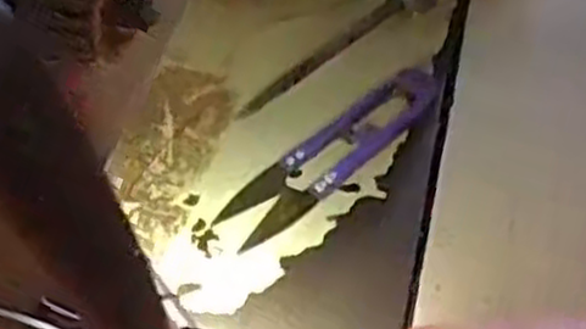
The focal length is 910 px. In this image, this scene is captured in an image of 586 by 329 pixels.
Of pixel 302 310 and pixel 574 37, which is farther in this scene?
pixel 574 37

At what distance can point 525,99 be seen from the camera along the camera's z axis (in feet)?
1.173

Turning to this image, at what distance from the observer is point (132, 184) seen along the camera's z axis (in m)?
0.340

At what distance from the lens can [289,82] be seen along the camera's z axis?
1.211 feet

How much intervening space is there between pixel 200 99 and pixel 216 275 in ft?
0.270

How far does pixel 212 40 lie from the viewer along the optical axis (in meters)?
0.386

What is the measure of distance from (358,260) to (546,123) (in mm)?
96

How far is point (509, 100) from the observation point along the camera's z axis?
35.7 centimetres

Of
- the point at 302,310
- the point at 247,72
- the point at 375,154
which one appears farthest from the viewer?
the point at 247,72

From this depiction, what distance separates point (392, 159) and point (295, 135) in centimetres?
3.9

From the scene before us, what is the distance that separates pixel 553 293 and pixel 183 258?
0.125 metres

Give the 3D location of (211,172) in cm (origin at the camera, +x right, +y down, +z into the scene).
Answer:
(-3.1, 0.3, 34.1)

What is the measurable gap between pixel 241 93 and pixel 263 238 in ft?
0.239

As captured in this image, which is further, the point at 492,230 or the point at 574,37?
the point at 574,37

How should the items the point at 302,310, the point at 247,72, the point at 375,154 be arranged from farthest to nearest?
the point at 247,72
the point at 375,154
the point at 302,310

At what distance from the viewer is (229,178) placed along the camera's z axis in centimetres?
33.9

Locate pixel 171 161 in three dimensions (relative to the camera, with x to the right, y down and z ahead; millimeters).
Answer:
(-47, -1, 346)

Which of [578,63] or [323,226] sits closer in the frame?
[323,226]

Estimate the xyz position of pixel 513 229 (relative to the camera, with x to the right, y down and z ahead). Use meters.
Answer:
(0.077, 0.023, 0.318)

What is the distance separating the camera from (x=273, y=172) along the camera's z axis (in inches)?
13.32

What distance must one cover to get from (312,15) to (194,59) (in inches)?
2.19

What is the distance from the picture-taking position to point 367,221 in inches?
12.87

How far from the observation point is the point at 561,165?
338mm
